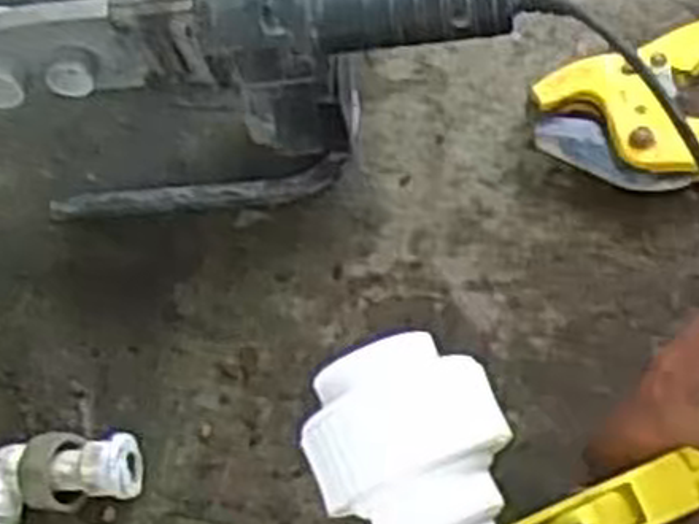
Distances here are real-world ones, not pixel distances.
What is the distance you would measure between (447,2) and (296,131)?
0.123 meters

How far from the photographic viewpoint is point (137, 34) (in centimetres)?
65.8

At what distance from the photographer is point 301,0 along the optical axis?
63.7 cm

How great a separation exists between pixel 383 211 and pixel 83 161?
178 mm

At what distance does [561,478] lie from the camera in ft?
2.126

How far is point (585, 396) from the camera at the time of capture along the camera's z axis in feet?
2.194

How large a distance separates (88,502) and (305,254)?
0.579 ft

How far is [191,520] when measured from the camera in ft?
2.170

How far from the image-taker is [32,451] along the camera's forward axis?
65.1 cm

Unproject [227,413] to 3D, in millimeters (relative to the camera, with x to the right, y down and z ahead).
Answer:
(-64, 81, 682)

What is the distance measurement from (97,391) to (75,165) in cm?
13.9

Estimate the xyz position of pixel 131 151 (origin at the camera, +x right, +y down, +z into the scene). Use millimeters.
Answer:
(-127, -64, 754)

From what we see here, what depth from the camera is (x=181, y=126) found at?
0.758 meters

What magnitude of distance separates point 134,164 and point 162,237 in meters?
0.050

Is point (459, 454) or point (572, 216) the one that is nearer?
point (459, 454)

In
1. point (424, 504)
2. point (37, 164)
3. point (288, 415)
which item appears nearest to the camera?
point (424, 504)

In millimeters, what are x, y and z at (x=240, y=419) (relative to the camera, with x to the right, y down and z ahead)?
(-57, 84, 679)

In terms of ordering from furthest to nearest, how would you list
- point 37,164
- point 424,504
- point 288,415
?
1. point 37,164
2. point 288,415
3. point 424,504

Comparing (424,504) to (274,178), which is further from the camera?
(274,178)

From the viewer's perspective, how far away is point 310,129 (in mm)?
709

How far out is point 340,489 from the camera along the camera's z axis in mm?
394

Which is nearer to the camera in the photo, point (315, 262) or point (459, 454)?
point (459, 454)

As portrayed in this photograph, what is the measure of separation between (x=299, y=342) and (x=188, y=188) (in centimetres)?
11.2
